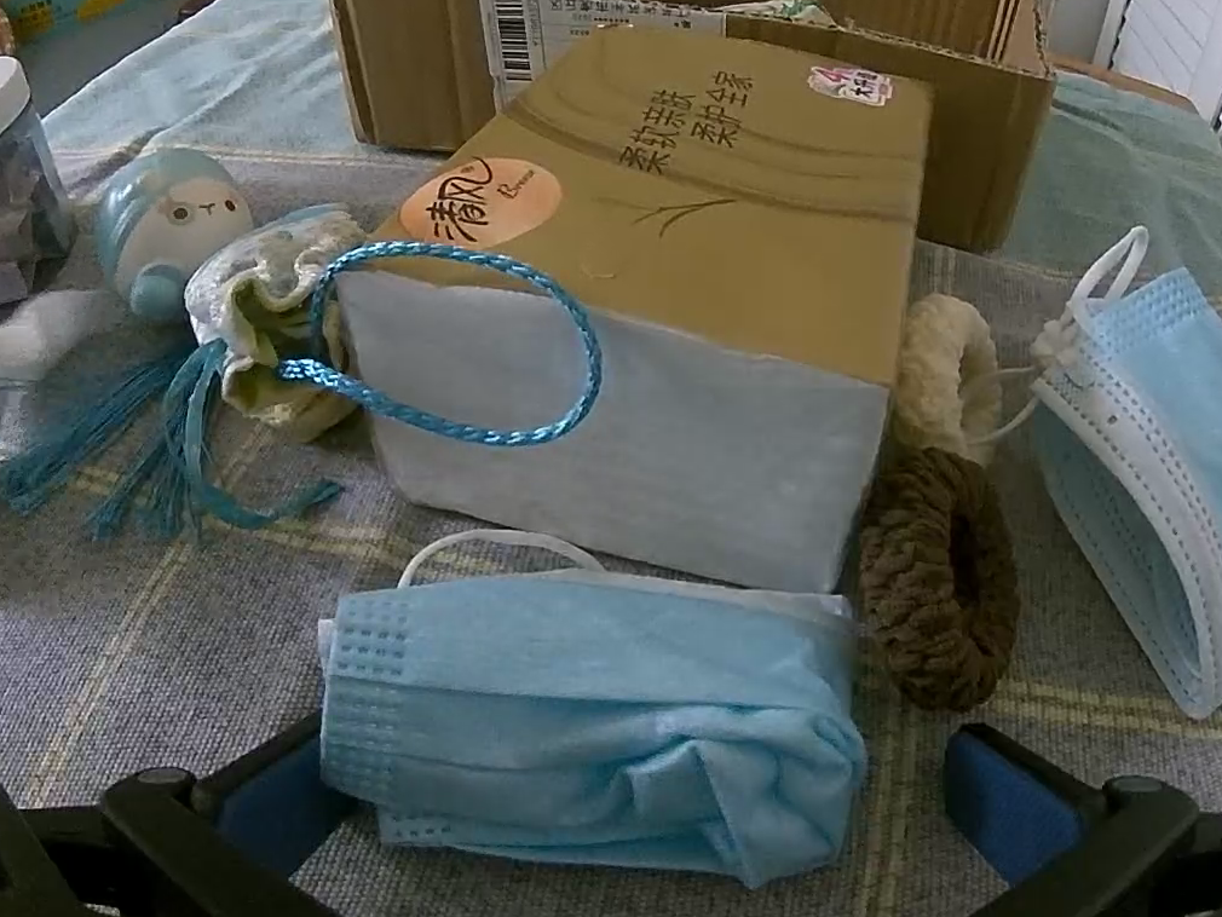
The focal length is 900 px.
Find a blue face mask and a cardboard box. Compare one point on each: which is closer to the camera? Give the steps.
Blue face mask: pixel (588, 713), depth: about 11.6 cm
Cardboard box: pixel (944, 13), depth: about 30.9 cm
Compare the depths: 11.6 < 30.9
Closer to the camera: blue face mask
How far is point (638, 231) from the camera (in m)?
0.150
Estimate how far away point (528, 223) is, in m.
0.151
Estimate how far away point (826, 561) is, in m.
0.161
